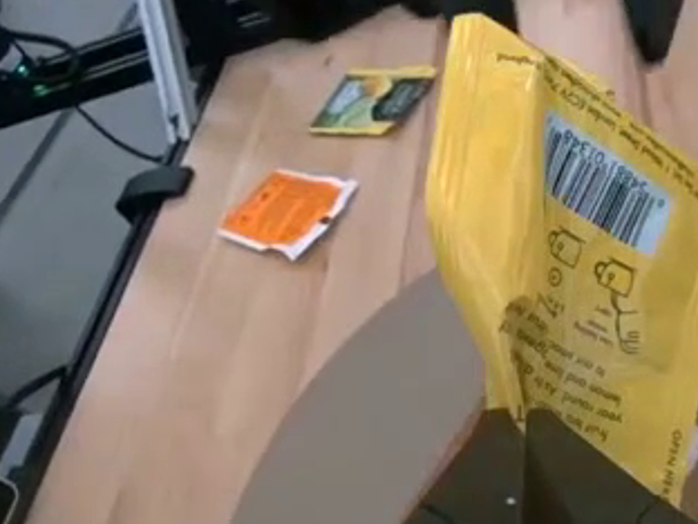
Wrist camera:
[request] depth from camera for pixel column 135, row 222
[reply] 537 mm
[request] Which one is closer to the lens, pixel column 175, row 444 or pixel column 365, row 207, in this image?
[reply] Pixel column 175, row 444
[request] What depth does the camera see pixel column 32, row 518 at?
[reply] 383 mm
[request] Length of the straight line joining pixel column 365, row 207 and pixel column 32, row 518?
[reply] 241 mm
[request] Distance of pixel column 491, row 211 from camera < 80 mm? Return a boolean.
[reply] False
